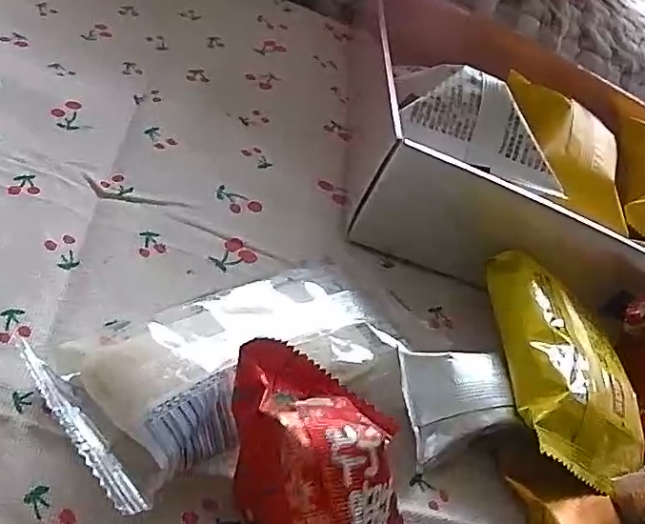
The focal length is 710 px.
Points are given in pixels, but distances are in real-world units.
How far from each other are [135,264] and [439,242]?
4.33 inches

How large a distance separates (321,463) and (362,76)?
9.01 inches

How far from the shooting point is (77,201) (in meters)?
0.225

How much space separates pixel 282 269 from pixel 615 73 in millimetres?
325

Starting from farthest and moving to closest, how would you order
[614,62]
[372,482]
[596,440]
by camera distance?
[614,62]
[596,440]
[372,482]

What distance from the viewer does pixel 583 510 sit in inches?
7.73

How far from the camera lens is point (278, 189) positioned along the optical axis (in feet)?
0.890

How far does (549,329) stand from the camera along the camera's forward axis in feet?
0.727

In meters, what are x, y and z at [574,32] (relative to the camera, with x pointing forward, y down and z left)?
(0.441, -0.159, -0.167)

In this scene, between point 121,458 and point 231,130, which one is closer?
point 121,458

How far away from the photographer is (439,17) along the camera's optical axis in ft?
1.292

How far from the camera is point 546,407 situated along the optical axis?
0.648 feet

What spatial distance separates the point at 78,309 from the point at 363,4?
0.953 ft

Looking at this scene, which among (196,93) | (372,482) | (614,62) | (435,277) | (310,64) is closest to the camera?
(372,482)

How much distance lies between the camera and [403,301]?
252 millimetres

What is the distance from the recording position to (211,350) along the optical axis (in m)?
0.175

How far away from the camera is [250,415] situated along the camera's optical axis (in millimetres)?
144

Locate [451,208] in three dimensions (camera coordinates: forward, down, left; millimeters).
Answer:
(249, -20, -45)

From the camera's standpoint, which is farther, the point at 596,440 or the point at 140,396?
the point at 596,440

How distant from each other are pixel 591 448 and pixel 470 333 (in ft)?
0.217

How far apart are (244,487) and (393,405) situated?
0.072 m

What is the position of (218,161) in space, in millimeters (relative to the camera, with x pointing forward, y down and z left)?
(269, -39, 39)
